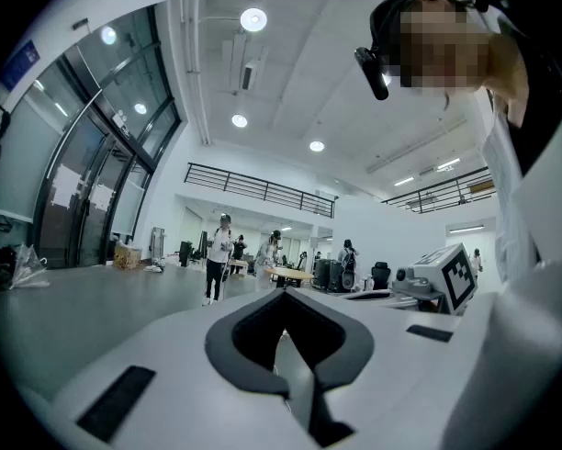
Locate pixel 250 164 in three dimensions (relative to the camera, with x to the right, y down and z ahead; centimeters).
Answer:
(-124.1, -241.1, 522.6)

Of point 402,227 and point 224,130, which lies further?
point 224,130

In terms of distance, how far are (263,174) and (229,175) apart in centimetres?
133.5

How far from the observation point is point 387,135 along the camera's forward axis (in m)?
4.09

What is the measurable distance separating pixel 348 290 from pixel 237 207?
431.2cm

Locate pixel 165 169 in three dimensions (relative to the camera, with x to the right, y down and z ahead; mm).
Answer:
(-3358, -1591, 3201)

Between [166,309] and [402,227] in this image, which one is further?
[402,227]

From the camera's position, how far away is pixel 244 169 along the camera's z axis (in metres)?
5.11

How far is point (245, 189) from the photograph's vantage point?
5068 millimetres

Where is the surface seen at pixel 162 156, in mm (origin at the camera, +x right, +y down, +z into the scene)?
(-3453, -1969, 3084)

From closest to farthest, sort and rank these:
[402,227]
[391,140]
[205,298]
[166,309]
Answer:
1. [166,309]
2. [205,298]
3. [402,227]
4. [391,140]

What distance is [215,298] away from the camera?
2131 mm

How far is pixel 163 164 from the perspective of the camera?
308.7cm

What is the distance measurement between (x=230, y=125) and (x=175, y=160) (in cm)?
249.4

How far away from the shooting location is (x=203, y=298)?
7.639 feet

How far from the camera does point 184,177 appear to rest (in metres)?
4.42

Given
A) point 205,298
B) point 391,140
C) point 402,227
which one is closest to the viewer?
point 205,298

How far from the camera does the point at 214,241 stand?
2.17 metres

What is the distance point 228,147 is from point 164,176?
9.215 ft

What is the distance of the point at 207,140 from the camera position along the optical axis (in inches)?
180.74

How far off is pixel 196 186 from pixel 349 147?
6.30 metres

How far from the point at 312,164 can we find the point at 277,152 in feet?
5.61
